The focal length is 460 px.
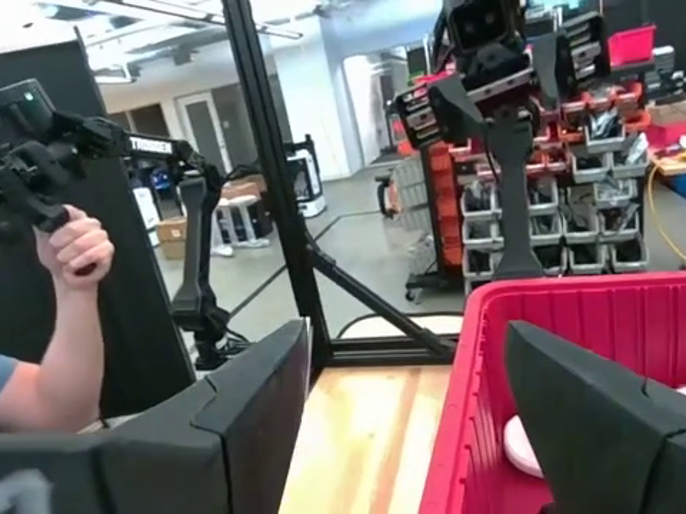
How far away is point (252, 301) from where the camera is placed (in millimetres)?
3586

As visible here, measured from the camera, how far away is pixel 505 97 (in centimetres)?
42.2

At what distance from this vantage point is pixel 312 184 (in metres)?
5.65

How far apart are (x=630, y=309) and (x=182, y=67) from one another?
5.70 meters

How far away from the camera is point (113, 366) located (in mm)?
2225

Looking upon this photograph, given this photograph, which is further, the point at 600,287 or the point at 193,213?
the point at 193,213

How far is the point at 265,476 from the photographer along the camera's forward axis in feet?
0.24

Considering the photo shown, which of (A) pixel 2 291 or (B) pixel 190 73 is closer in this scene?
(A) pixel 2 291

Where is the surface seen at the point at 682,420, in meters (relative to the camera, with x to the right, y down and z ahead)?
(0.045, 0.022, 0.059)

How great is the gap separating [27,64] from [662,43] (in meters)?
4.52

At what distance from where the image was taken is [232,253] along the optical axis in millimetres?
4912

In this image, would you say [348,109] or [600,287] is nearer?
[600,287]

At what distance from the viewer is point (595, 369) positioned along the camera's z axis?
7.6 centimetres

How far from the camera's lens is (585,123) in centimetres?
200.2

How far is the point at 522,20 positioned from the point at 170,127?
223.91 inches

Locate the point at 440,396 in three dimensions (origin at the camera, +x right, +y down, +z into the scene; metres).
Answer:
(0.150, 0.213, 0.701)

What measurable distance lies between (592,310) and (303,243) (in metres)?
0.45

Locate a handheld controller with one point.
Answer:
(23, 172)
